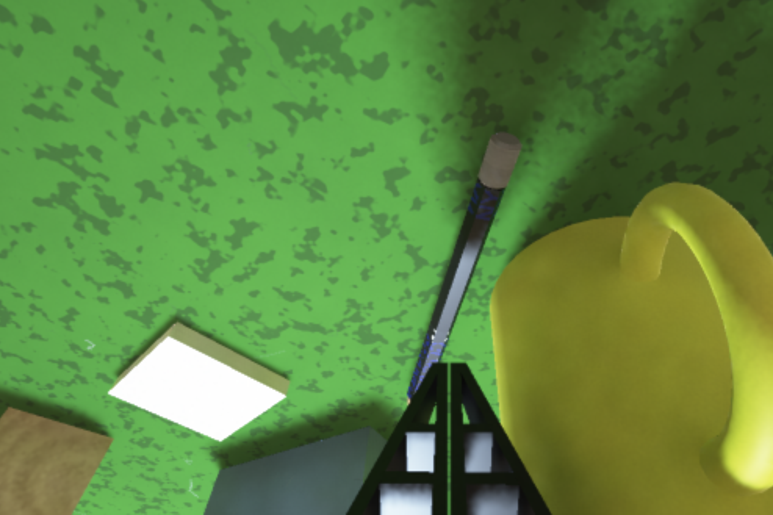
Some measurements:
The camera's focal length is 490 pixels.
Prompt: Give the horizontal offset in the image from the fingertips to the pencil.
Response: right: 0.5 centimetres

Prompt: whats the distance to the tile near (199, 384) from the gripper fingers
A. 45.1 centimetres B. 11.3 centimetres C. 90.2 centimetres D. 22.6 centimetres
Response: B

Prompt: Say the move that gets the fingers lined up with the mug.
A. left: 4.4 centimetres, then up: 1.6 centimetres B. right: 4.4 centimetres, then up: 1.6 centimetres
Response: B

